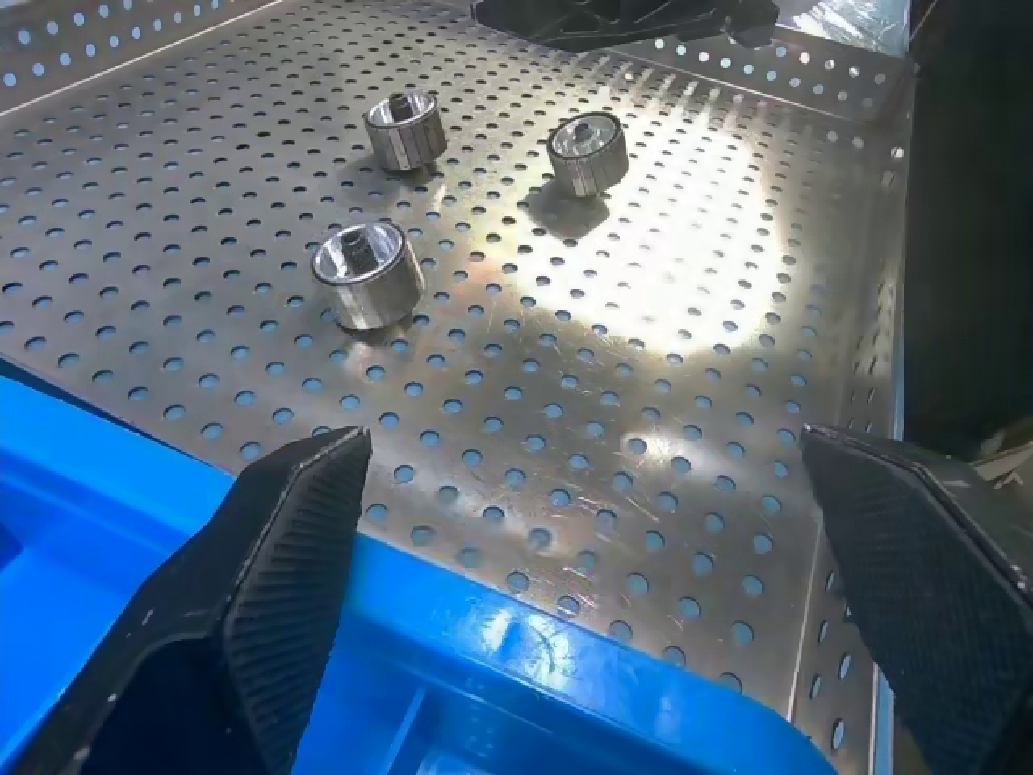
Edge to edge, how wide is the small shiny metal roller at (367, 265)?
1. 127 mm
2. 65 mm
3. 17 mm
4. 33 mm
4
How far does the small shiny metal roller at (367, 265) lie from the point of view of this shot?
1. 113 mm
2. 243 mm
2
